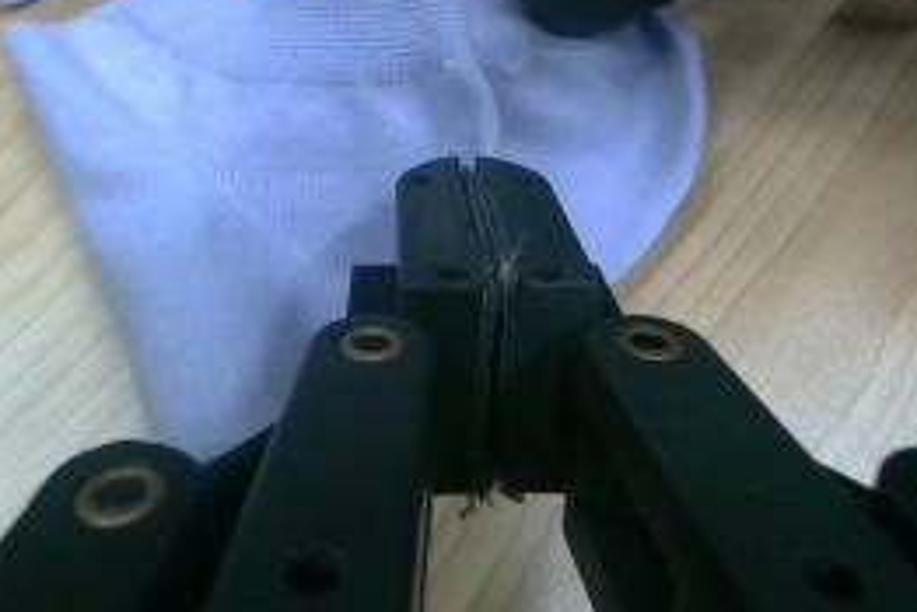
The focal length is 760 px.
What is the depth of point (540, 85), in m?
0.12
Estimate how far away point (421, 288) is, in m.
0.08
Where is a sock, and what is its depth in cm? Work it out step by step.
Pixel: (239, 103)
Endpoints: (88, 249), (675, 20)
Span in the image = √((675 - 88)² + (249 - 20)²) = 630 px
Real span ≈ 9.9 cm
Depth = focal length × real span / span in the image = 760 × 9.9 / 630 = 11.9 cm
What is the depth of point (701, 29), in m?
0.15
